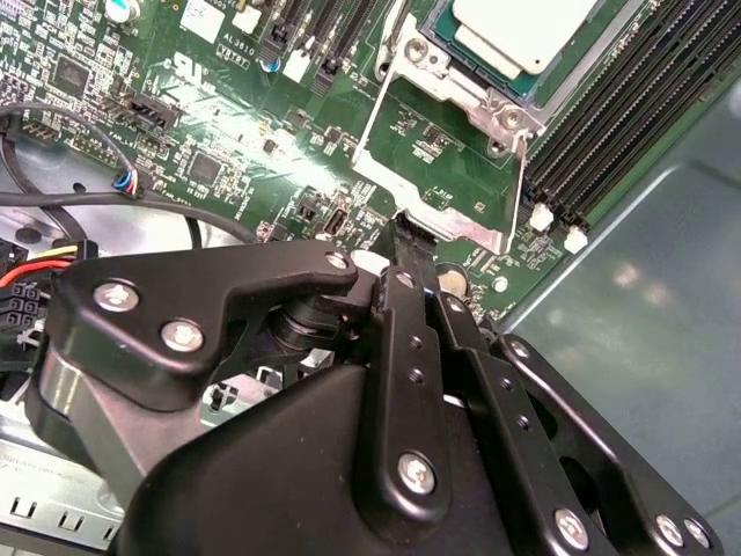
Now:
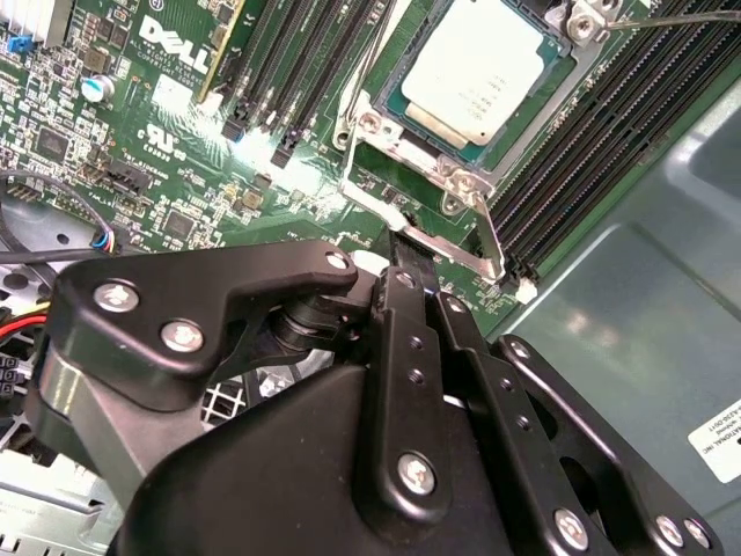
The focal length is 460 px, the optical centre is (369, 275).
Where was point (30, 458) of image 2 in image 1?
hidden
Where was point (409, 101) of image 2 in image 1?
[460, 23]
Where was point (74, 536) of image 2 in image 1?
[94, 500]
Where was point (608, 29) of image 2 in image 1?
out of view
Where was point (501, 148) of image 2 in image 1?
[554, 82]
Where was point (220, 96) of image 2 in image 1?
[257, 13]
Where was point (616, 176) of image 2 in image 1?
[675, 113]
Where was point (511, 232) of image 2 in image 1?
[559, 176]
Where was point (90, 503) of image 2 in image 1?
hidden
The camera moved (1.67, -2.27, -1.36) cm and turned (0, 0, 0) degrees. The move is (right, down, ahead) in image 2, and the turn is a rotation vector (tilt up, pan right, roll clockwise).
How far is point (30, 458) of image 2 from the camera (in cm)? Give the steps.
In image 1: hidden, so can't triangulate
Estimated depth ≈ 18.2 cm
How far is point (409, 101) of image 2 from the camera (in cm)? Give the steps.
In image 1: (460, 23)
Lens distortion: small
Without the rotation = (460, 23) rotated by (0, 0, 0) degrees = (460, 23)
Disparity in y = 23 - 101 = -78 px
Pixels from centre = 23 - 275 = -252 px
Depth = (focal length × move down - pixels from centre × move ahead) / disparity = (460 × (-2.27) - (-252) × (-1.36)) / (-78) = (-1044.2 - 342.72) / (-78) = -1386.92 / (-78) = 17.8 cm
